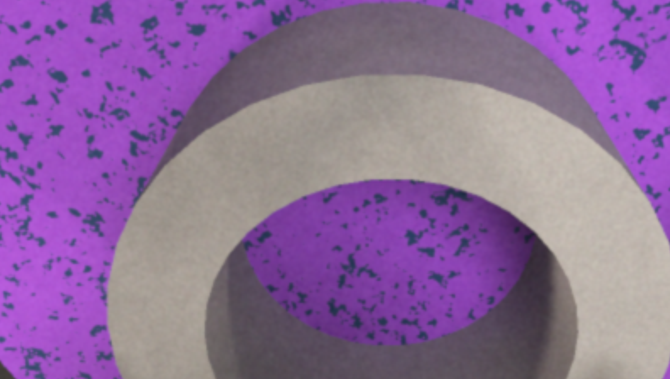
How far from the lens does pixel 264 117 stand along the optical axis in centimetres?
14.0

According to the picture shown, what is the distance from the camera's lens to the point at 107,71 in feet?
0.620

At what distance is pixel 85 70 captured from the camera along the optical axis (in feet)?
0.621

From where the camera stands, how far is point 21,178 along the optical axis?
0.666 ft

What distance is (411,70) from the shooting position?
0.138 m

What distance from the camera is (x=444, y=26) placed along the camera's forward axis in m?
0.165

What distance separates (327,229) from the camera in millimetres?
205
